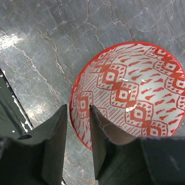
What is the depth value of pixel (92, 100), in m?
About 0.183 m from the camera.

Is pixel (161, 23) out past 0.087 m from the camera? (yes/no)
yes

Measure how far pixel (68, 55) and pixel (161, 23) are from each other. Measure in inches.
They're about 4.8 in apart.

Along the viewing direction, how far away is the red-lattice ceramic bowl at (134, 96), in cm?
Around 19.3 cm.

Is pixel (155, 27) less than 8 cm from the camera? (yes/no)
no

